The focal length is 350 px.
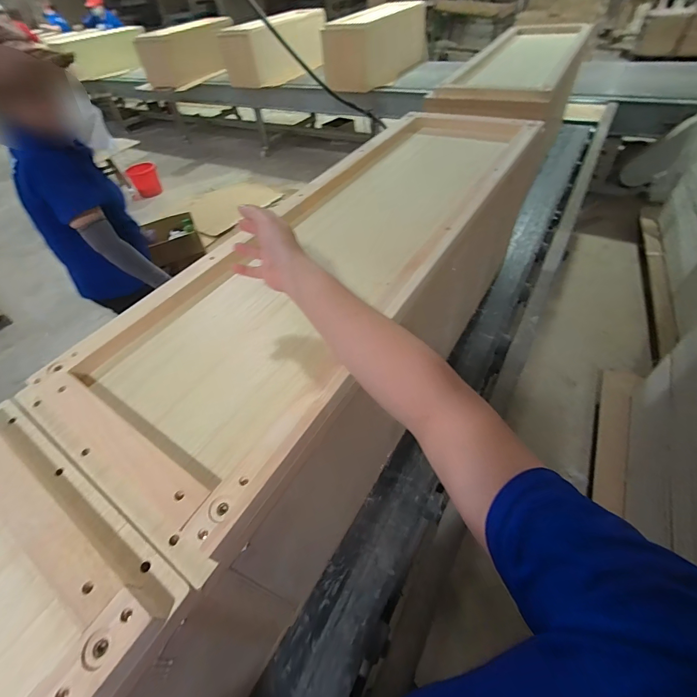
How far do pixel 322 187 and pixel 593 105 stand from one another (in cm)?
215.1

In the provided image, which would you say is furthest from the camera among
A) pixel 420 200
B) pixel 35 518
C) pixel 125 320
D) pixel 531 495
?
pixel 420 200

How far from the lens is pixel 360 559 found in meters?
0.667

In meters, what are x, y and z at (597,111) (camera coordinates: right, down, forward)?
(1.387, -1.323, 1.937)

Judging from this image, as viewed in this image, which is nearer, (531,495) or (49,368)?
(531,495)

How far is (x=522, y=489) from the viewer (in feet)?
0.793

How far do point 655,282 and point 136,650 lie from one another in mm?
2522

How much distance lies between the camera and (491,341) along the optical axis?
970 millimetres

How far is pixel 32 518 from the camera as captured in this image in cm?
33.6

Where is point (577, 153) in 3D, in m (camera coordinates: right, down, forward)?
(1.083, -0.929, 1.650)

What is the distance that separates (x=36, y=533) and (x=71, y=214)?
41.45 inches

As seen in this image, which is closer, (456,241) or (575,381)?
(456,241)

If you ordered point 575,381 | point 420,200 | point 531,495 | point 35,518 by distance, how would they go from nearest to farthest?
point 531,495 < point 35,518 < point 420,200 < point 575,381

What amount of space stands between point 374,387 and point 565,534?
198 millimetres

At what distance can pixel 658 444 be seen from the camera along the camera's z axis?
1166 mm

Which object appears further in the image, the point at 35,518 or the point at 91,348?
the point at 91,348

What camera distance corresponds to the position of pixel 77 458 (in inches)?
15.81

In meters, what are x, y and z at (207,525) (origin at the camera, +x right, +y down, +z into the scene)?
(-0.129, 0.161, 0.321)

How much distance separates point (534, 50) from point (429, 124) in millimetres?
800

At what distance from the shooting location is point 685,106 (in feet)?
6.234

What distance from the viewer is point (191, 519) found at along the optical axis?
0.324 metres

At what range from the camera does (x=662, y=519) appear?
977 mm

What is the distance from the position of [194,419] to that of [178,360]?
0.134 meters
